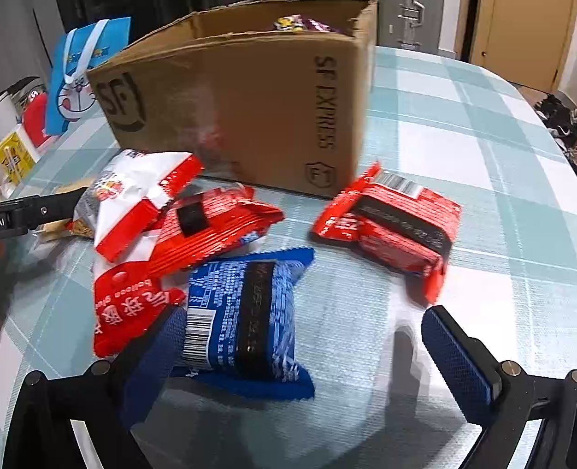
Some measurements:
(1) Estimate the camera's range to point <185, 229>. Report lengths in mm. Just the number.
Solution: 141
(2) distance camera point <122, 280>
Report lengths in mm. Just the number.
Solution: 139
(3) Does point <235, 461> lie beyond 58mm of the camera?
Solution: Yes.
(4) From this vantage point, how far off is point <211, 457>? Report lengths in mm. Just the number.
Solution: 105
